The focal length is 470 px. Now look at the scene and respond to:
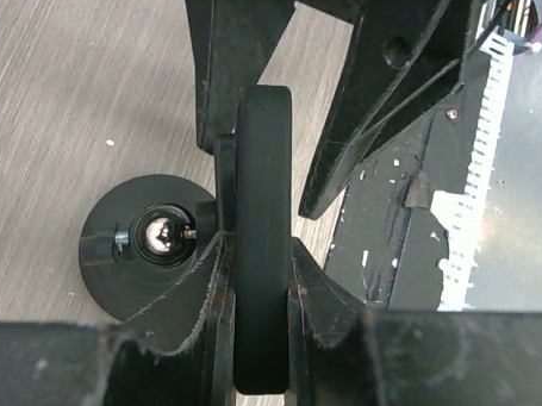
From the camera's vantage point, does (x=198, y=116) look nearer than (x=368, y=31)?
No

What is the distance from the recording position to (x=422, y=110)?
180 millimetres

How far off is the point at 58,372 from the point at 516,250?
0.454 metres

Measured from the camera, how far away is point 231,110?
0.195m

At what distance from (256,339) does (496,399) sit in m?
0.074

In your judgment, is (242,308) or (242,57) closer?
(242,308)

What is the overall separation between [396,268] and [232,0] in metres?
0.287

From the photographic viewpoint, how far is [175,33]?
376 millimetres

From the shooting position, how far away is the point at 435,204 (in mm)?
405

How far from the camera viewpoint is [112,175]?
35.0cm

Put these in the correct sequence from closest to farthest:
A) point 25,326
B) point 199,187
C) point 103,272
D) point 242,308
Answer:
point 25,326
point 242,308
point 103,272
point 199,187

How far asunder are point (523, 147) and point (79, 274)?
0.403m

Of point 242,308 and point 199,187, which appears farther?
point 199,187

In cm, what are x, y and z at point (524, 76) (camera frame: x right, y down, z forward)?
(24.8, -12.4, 45.0)

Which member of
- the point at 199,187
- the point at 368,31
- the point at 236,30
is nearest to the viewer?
the point at 368,31

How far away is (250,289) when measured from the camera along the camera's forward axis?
0.338 feet

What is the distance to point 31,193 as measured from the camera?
0.335m

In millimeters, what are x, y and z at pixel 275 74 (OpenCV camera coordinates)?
(4, -109, 392)

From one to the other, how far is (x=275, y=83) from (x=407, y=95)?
0.793ft

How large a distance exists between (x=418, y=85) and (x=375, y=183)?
0.241 meters

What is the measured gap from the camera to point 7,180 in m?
0.333

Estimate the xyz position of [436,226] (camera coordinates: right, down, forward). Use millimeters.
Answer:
(142, 20, 403)

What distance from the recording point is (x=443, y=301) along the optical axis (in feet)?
1.296
